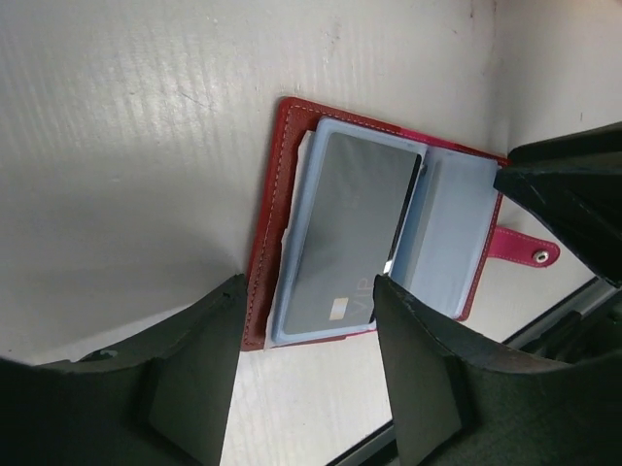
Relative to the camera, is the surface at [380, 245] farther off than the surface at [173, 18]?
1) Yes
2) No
1) Yes
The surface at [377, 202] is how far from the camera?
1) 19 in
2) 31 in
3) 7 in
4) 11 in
3) 7 in
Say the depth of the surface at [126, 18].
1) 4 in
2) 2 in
1) 4 in
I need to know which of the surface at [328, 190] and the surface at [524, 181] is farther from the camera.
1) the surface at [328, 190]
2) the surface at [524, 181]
2) the surface at [524, 181]
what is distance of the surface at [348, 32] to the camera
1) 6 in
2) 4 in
1) 6 in
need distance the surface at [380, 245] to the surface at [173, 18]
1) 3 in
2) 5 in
2) 5 in
